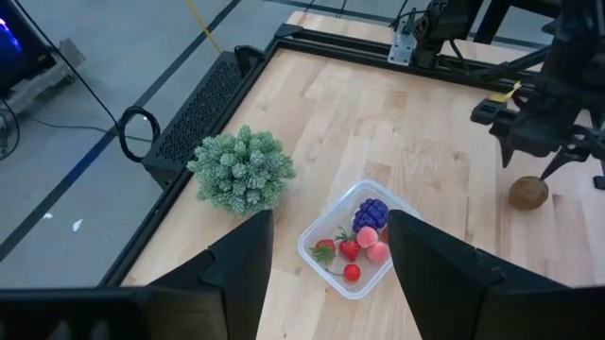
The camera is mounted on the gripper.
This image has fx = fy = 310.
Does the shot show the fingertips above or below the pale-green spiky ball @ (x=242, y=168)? Below
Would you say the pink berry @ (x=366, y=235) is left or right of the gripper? right
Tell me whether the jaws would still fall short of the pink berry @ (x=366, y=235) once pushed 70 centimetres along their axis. No
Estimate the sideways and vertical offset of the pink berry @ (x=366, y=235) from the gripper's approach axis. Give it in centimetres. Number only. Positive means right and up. [8.3, -19.5]
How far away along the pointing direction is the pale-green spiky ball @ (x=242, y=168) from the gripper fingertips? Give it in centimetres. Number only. 30.1
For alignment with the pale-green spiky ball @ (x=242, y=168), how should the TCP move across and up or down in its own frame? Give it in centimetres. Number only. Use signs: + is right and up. [-9.7, -8.3]
